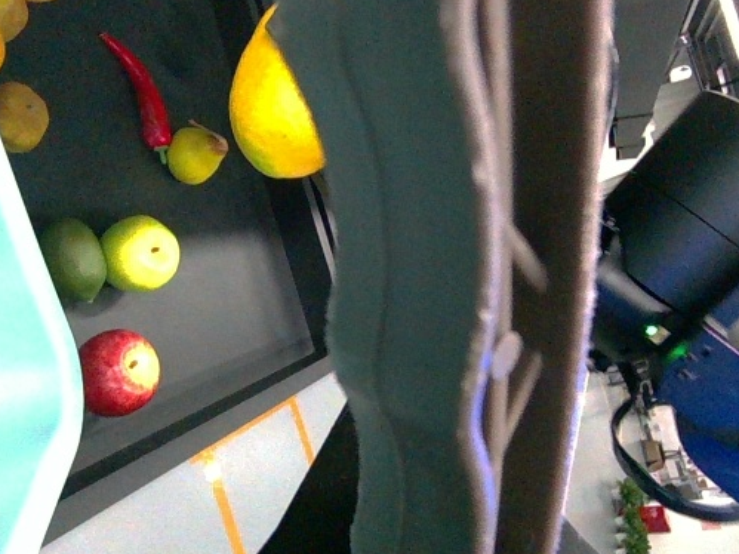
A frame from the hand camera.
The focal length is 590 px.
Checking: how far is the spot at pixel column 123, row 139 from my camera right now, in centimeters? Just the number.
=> 67
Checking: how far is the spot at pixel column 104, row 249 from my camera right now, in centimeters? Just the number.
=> 58
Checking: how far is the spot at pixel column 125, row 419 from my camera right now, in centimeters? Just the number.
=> 58
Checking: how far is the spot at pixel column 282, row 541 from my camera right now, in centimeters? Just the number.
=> 6
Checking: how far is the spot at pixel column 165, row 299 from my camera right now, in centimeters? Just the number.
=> 67
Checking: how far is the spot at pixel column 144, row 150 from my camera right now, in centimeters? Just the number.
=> 70
